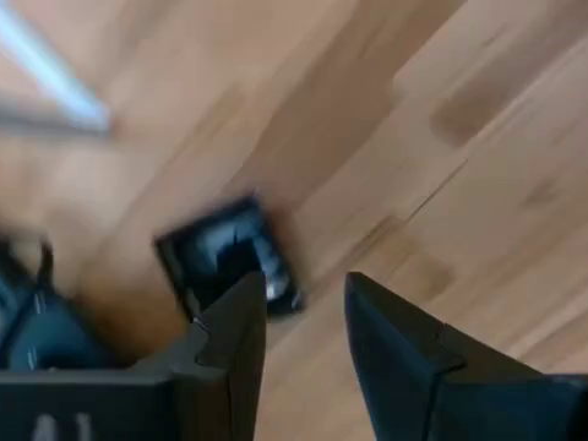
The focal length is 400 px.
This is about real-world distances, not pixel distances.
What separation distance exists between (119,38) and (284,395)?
0.21m

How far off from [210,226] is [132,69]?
0.10 metres

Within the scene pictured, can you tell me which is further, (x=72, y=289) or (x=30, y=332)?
(x=72, y=289)

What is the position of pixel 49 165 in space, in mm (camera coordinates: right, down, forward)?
(-144, -32, 225)

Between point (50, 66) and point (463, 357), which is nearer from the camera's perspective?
point (463, 357)

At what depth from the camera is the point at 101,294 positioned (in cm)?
22.8

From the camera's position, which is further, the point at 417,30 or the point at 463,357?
the point at 417,30

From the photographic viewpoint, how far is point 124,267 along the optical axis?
223mm

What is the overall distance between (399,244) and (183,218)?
0.11 metres

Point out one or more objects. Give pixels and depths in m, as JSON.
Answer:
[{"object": "square plate", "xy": [229, 255], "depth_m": 0.195}]

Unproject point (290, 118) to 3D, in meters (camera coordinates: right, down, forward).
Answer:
(-0.002, -0.050, 0.196)

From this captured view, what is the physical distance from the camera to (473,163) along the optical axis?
0.603 feet

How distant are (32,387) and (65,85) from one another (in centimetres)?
23.2

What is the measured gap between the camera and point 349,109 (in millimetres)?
191

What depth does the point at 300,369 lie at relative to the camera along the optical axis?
0.21 metres

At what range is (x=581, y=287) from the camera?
0.18m

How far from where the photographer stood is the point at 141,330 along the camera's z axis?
22.6 cm

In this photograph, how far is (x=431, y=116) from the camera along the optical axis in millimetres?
185
